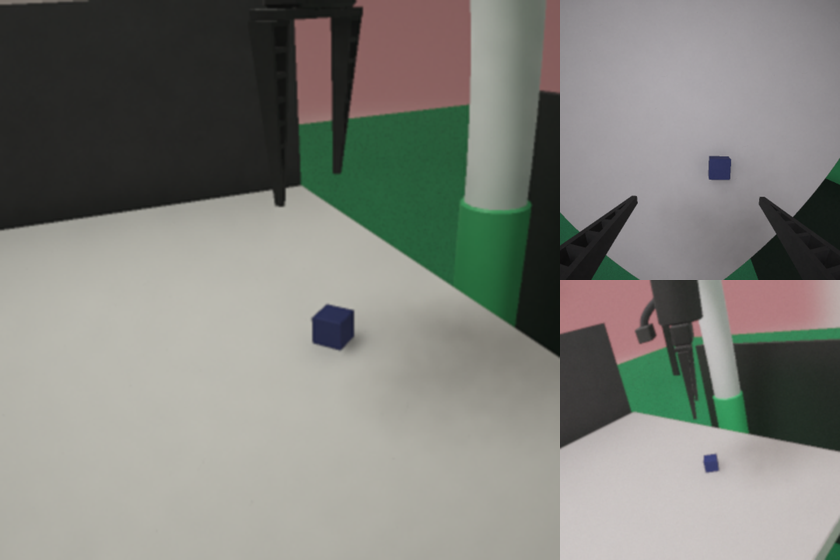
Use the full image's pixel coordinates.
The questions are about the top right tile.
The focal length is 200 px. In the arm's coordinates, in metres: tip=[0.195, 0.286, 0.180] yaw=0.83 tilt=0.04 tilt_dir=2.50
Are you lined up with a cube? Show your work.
Cube: pixel (719, 168)
Where the gripper would land: (699, 163)
Offset right in the image: about 0.026 m
Offset up in the image: about 0.000 m
Image right, in the arm's axes = (cos(yaw), sin(yaw)) = (cos(0.83), sin(0.83)) = (0.675, 0.738)
Image up, in the arm's axes = (-sin(yaw), cos(yaw)) = (-0.738, 0.675)
Move = offset right * image right + offset up * image up = 0.026 * (0.675, 0.738) + 0.000 * (-0.738, 0.675) = (0.018, 0.019) m
Target = tip + move = (0.195, 0.286) + (0.018, 0.019) = (0.213, 0.305) m
Length of the move = sqrt(0.018^2 + 0.019^2) = 0.026 m
Lined up (within 0.02 m)? 0.026 >= 0.02, so no
